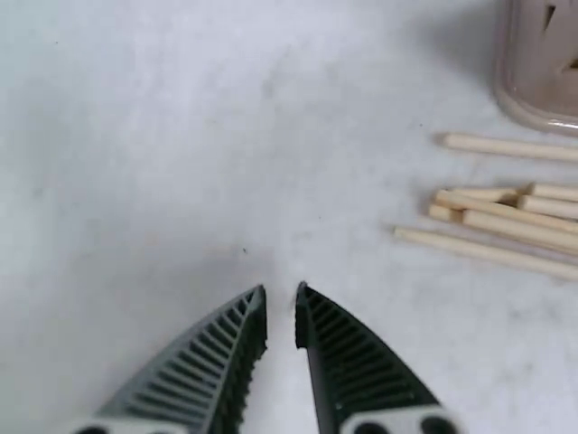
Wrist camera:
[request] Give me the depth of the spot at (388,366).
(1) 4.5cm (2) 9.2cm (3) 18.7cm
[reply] 2
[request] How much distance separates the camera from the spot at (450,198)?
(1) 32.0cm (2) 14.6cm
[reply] 2
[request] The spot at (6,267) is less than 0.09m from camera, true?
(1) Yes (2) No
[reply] 2
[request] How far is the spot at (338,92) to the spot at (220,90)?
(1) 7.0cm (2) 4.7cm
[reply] 2
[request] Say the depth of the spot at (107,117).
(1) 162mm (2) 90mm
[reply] 1
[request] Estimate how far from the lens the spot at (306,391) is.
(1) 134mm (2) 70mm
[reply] 1
